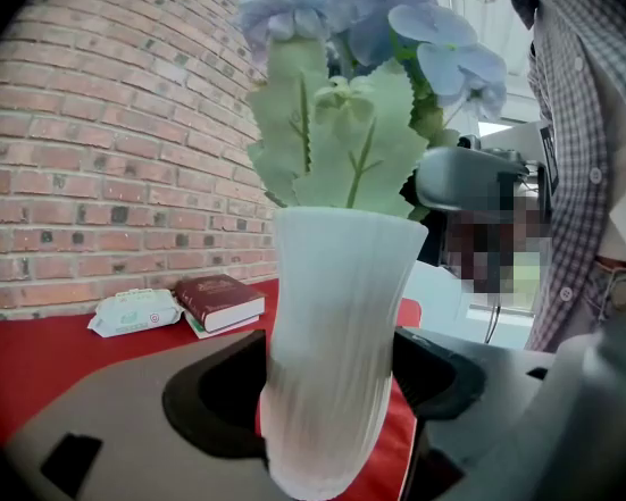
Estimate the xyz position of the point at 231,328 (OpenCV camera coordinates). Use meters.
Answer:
(-0.179, 0.170, 0.340)

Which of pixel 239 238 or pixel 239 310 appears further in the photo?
pixel 239 238

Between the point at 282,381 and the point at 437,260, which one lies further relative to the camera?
the point at 437,260

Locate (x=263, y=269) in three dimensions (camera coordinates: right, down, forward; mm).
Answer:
(-212, 82, 716)

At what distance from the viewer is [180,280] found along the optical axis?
1.439 ft

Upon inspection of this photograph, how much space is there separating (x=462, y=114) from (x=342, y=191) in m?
2.159

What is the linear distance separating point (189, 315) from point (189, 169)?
0.388 meters

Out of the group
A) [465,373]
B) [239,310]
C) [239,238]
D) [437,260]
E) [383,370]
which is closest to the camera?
[465,373]

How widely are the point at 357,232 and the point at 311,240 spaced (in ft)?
0.065

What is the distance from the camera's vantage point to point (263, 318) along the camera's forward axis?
422 millimetres

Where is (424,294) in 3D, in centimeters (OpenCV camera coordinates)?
(101.5, 41.3, 136.5)

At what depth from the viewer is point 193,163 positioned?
417 mm

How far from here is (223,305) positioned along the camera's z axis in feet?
1.107

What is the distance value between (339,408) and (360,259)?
0.089 metres

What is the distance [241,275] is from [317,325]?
61.2cm

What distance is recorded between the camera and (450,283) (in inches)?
48.75

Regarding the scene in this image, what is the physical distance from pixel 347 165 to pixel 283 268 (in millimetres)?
59

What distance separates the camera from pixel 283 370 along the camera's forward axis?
91 millimetres

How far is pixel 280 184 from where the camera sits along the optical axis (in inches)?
3.45

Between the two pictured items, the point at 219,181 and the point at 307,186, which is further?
the point at 219,181

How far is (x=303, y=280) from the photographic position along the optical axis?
8.1 cm

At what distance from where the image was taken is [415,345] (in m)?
0.078

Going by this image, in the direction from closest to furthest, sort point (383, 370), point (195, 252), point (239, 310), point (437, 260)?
point (383, 370) → point (437, 260) → point (239, 310) → point (195, 252)
